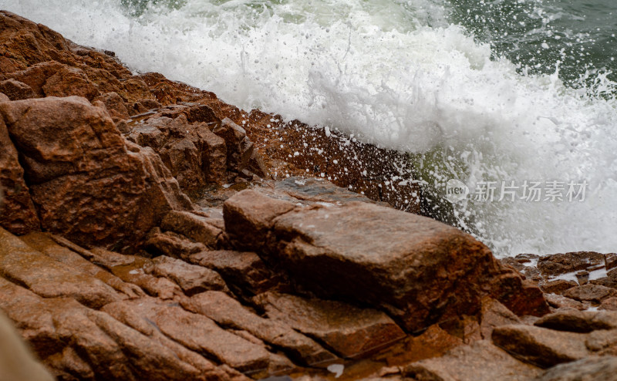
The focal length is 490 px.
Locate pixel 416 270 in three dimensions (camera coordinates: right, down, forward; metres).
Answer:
(0.67, 0.50, 3.09)

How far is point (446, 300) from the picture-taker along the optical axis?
3346mm

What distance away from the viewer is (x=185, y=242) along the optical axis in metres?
4.18

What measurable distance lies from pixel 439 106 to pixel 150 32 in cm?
701

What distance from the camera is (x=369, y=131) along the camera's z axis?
8.18 metres

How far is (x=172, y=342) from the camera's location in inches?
112

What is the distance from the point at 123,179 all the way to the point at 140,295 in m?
1.24

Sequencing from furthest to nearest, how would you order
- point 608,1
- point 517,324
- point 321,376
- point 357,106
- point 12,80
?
point 608,1 → point 357,106 → point 12,80 → point 517,324 → point 321,376

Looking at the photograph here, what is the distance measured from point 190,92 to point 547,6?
35.9ft

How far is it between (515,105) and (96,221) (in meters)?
7.54

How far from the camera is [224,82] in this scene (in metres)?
9.83

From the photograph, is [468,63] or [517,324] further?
[468,63]

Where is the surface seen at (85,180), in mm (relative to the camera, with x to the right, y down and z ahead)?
(-1836, -86, 4074)

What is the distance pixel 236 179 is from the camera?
654 cm

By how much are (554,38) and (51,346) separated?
46.3ft

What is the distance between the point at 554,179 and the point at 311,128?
14.0 ft

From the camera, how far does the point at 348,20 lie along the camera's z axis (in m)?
13.2

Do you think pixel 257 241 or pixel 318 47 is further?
pixel 318 47

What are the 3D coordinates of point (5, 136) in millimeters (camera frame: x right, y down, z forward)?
(-2299, -412, 3740)

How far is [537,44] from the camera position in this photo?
13.0 meters

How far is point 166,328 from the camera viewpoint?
9.82 feet

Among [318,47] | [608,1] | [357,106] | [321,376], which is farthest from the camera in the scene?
[608,1]

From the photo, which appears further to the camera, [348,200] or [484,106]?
[484,106]
